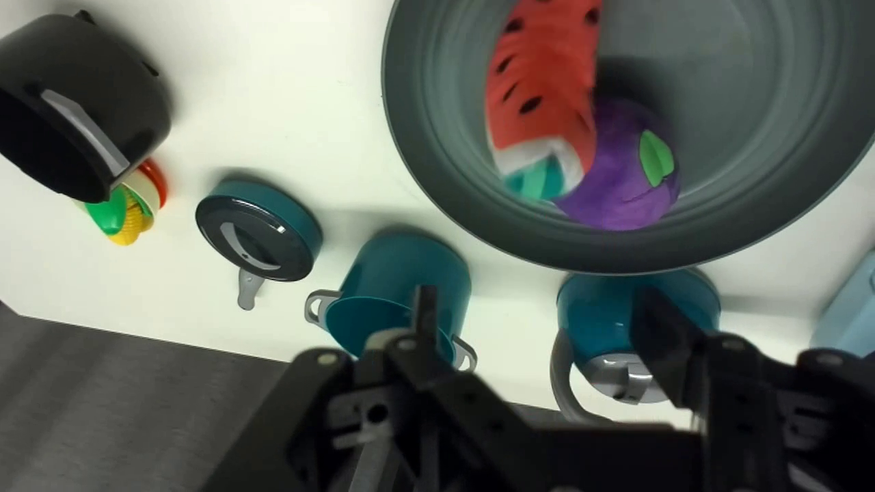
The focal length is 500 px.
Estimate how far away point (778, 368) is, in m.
0.12
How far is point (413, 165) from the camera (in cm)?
32.0
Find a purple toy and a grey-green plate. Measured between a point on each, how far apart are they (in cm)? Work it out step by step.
Purple toy: at (624, 197), depth ≈ 23.9 cm
Grey-green plate: at (752, 70), depth ≈ 25.6 cm
Difference in the image plane ≈ 9.7 cm
Depth difference = 25.6 - 23.9 = 1.7 cm
Total distance = √(difference in the image plane² + depth difference²) = √(9.7² + 1.7²) = 9.8 cm
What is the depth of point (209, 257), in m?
0.56
